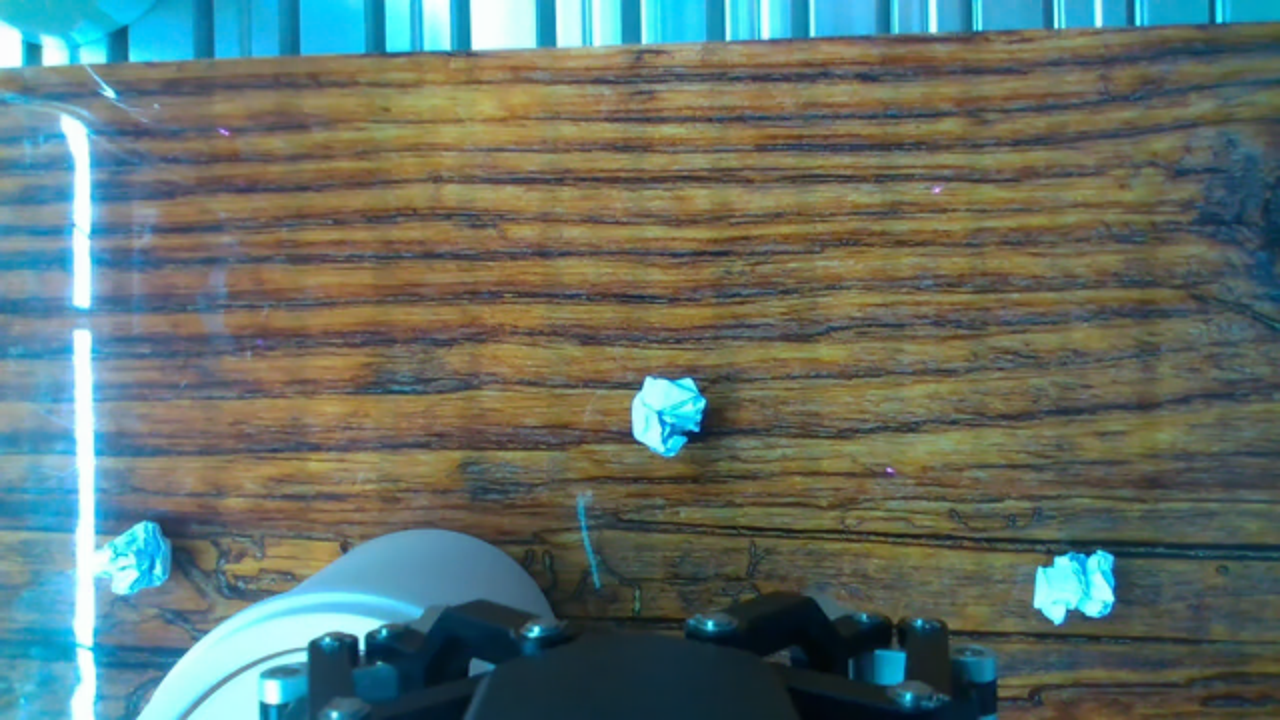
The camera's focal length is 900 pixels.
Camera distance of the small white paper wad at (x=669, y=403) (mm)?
399 mm
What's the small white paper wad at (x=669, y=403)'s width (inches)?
1.2 in
